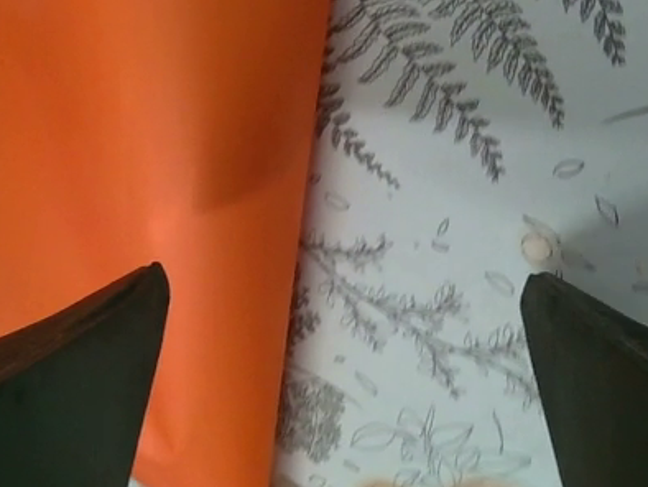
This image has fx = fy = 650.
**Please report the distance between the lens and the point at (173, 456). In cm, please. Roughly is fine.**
23

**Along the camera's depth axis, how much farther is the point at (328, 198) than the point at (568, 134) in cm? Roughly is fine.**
5

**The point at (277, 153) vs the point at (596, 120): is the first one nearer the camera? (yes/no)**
no

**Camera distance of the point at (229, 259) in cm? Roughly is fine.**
18

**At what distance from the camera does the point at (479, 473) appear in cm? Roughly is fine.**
19

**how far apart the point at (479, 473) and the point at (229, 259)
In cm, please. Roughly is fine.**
9

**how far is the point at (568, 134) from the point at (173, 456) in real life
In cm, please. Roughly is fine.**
17

